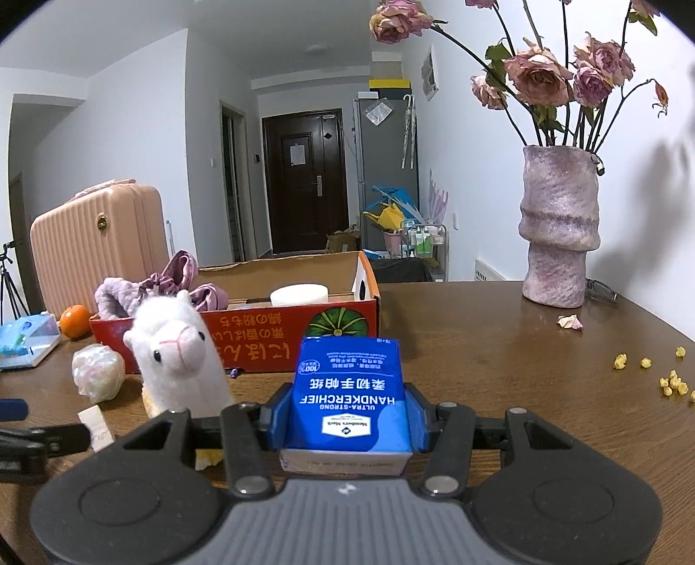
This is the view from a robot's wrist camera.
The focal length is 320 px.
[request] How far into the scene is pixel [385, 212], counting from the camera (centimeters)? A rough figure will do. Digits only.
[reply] 245
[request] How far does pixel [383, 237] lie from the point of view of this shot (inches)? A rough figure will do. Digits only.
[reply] 112
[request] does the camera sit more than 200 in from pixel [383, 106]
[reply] Nope
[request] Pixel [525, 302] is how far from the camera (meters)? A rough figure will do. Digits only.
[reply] 0.44
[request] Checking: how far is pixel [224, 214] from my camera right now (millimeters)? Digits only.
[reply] 3123
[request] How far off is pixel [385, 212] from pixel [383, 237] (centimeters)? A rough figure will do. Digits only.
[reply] 40
